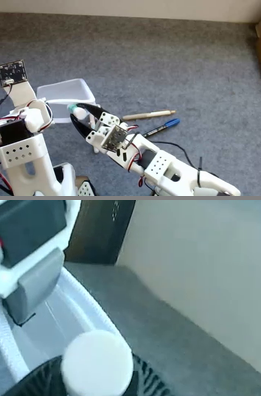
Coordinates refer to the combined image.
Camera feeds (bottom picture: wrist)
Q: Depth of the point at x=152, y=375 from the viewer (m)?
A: 0.114m
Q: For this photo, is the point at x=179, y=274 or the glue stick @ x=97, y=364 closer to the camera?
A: The glue stick @ x=97, y=364
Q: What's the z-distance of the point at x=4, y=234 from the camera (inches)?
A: 4.6in
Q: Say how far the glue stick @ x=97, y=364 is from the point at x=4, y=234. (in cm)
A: 5.7cm
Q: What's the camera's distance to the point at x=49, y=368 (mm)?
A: 114mm
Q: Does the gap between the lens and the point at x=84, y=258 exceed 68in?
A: No
